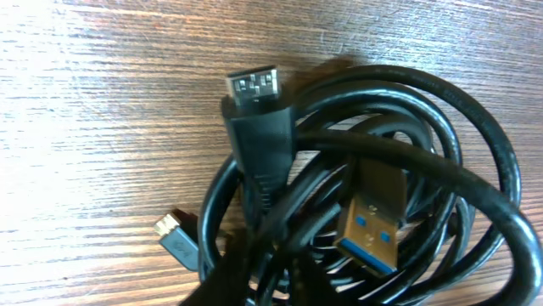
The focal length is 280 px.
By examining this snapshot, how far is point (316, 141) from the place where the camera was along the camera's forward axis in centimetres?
8.2

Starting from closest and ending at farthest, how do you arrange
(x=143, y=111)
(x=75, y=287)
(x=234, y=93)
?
1. (x=234, y=93)
2. (x=143, y=111)
3. (x=75, y=287)

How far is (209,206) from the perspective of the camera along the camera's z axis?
0.318 ft

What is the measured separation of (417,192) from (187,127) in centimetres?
9.4

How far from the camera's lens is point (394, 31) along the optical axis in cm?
10.4

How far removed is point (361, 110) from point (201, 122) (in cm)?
5.8

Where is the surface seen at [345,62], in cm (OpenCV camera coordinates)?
(2.8, -3.5, 10.4)

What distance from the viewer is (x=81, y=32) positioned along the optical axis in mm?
79

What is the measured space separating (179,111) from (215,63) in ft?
0.070

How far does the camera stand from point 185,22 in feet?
0.279

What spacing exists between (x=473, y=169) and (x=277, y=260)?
134 millimetres

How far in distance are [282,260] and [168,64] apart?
0.238 ft

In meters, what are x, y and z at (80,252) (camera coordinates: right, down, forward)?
(-0.080, 0.041, 0.114)

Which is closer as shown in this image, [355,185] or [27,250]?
[355,185]

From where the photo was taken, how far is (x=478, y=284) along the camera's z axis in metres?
0.225

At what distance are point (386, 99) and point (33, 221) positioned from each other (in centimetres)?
13.7

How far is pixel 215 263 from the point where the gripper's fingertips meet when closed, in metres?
0.025

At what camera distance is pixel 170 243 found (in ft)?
0.384

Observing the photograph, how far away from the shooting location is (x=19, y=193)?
96 mm

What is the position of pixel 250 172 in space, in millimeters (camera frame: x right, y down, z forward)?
(-6, 5, 81)

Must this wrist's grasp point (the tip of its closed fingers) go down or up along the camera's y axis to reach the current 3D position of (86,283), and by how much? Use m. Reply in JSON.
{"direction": "down", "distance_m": 0.024}

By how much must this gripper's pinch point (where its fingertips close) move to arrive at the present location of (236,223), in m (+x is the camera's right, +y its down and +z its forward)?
(-0.015, -0.003, 0.028)

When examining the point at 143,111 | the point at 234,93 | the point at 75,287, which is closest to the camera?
the point at 234,93

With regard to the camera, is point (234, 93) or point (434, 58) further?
point (434, 58)

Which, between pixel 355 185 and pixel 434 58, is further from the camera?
pixel 434 58

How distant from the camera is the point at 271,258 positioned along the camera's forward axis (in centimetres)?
8.8

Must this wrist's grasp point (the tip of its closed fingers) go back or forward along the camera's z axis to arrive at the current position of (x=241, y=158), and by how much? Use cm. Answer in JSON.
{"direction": "back", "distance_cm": 1.7}
